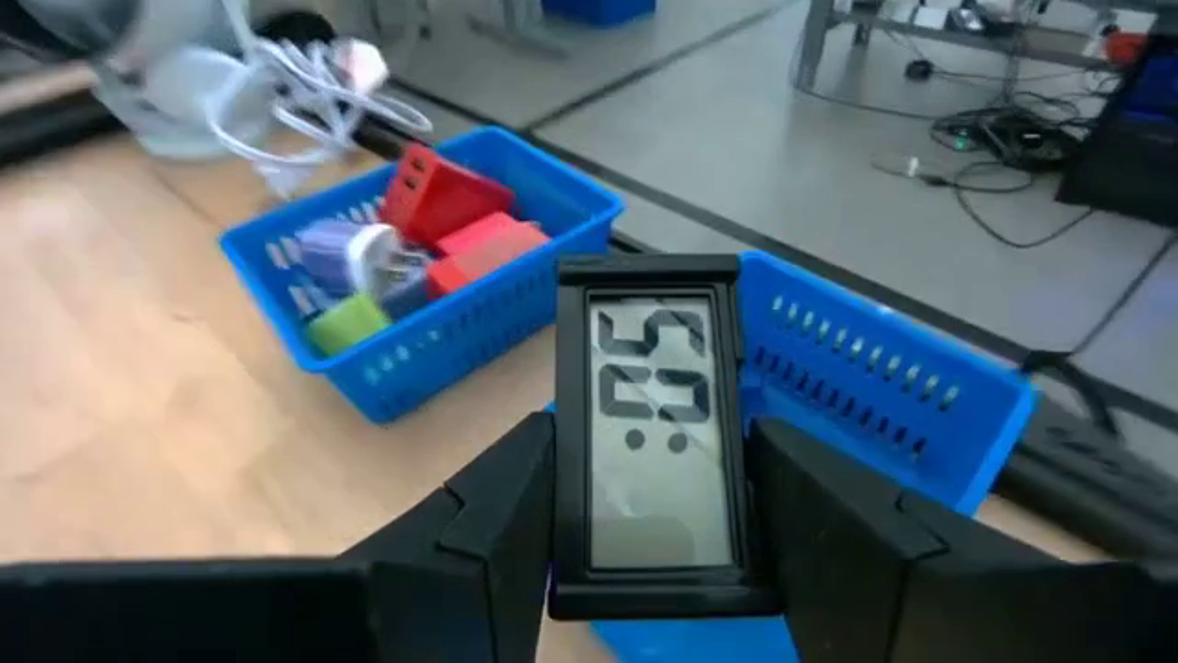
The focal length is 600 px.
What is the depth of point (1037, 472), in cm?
21.4
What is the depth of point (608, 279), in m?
0.114
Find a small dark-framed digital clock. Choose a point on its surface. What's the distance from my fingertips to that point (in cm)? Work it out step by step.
Where the fingertips would meet: pixel (649, 432), depth ≈ 10.9 cm
Small dark-framed digital clock: pixel (652, 527), depth ≈ 9.9 cm
Forward = object depth − fingertip depth = 9.9 − 10.9 = -1.0 cm
Right of the fingertips ≈ 0.0 cm
Down from the fingertips ≈ 1.4 cm
Total distance = √(forward² + right² + down²) = √((-1.0)² + 0.0² + 1.4²) = 1.7 cm
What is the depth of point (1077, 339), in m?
1.410
